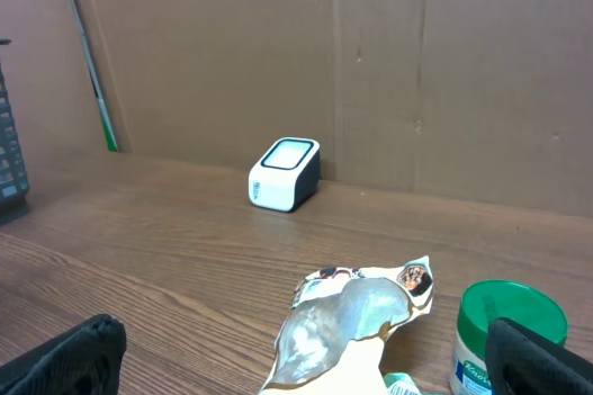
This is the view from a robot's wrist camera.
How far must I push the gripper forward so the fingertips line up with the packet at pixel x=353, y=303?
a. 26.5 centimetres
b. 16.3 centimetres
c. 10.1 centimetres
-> b. 16.3 centimetres
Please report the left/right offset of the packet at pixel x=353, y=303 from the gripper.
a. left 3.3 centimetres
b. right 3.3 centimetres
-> b. right 3.3 centimetres
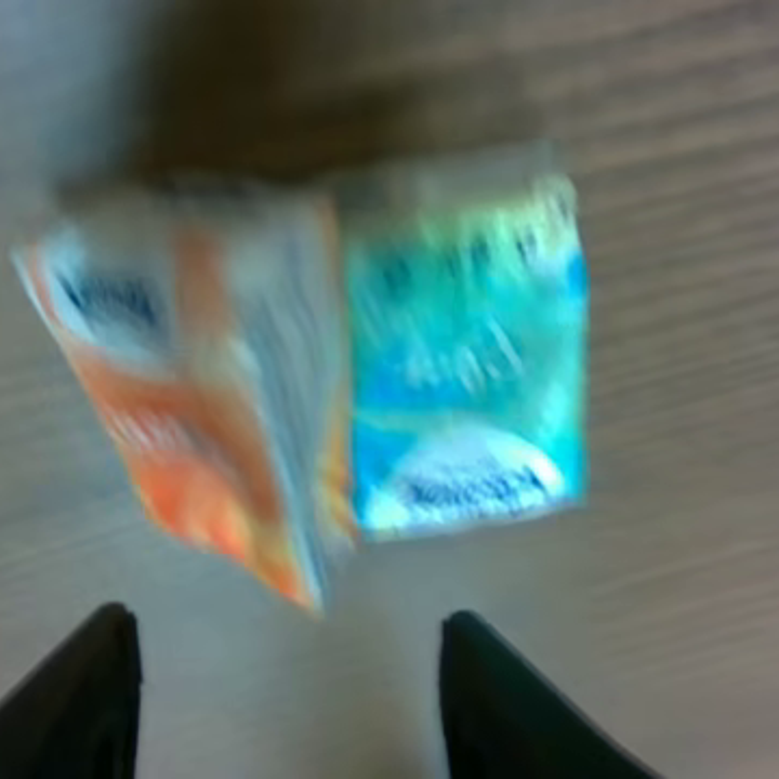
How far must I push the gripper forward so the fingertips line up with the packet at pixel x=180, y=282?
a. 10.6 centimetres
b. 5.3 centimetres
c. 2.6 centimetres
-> c. 2.6 centimetres
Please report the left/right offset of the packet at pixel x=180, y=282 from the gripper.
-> left 1.8 centimetres
